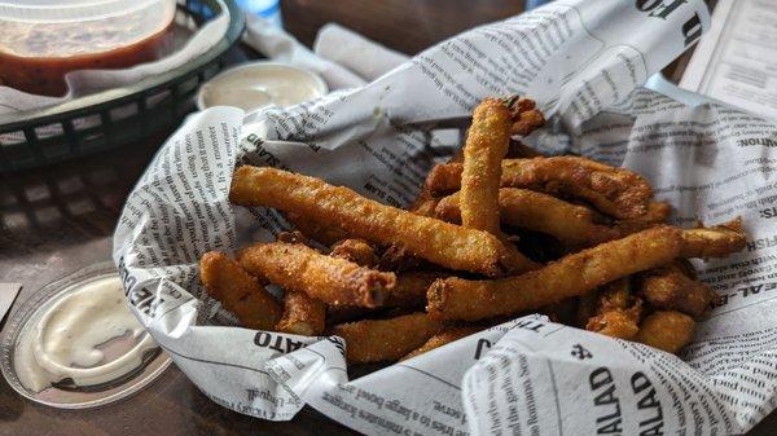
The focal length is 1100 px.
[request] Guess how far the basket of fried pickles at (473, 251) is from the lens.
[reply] 34.7 cm
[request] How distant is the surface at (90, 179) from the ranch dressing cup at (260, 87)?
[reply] 9.9 cm
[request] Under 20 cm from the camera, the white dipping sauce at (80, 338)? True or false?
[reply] False
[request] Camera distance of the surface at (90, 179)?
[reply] 46.8 cm
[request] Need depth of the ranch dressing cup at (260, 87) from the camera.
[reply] 52.5 cm
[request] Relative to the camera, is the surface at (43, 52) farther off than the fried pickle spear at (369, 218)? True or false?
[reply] True
